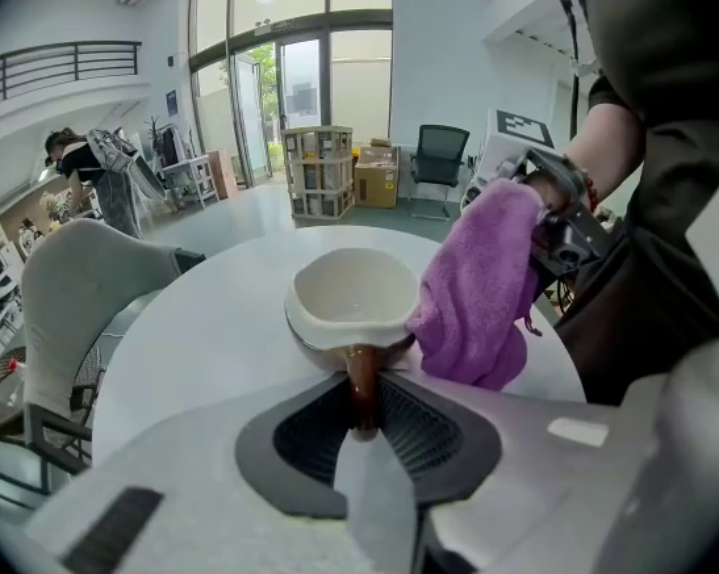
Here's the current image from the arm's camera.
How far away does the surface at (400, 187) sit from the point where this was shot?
Approximately 96.3 in.

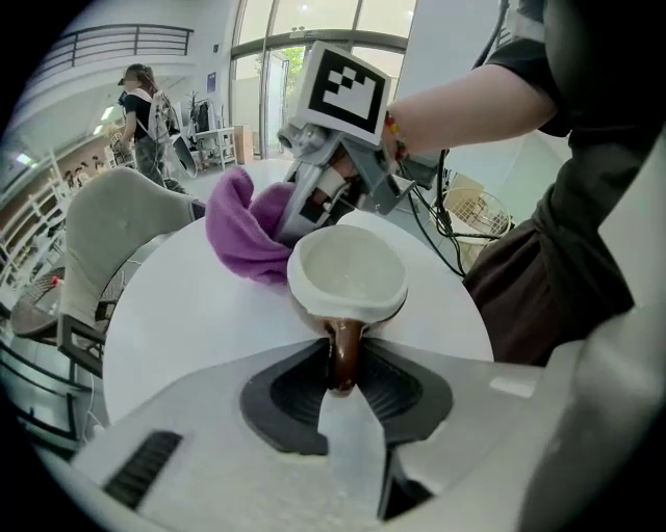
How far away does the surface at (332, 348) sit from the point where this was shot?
Approximately 3.5 in.

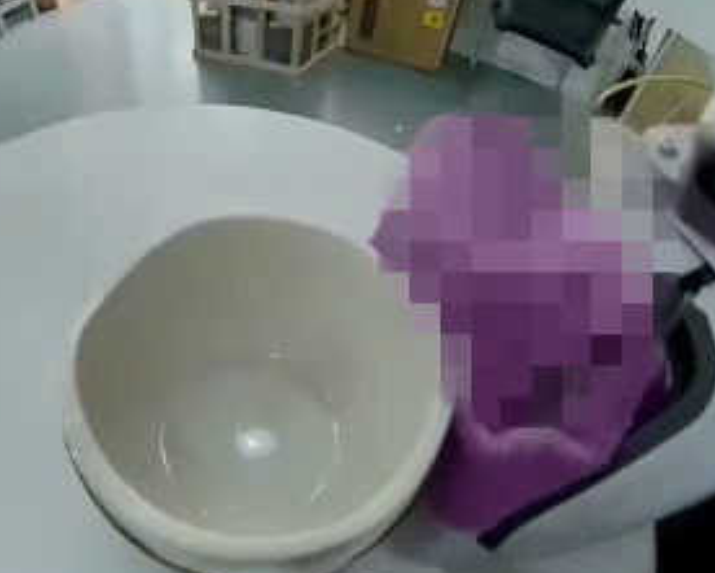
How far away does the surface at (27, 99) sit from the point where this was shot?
Approximately 57.8 in.

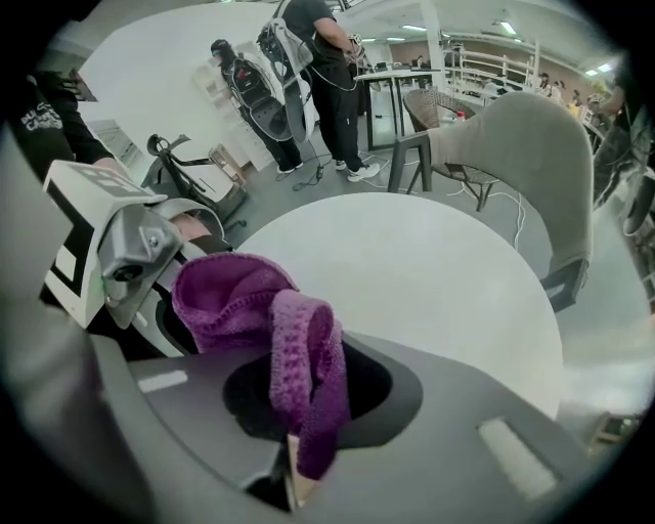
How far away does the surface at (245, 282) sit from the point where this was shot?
Approximately 3.9 in.

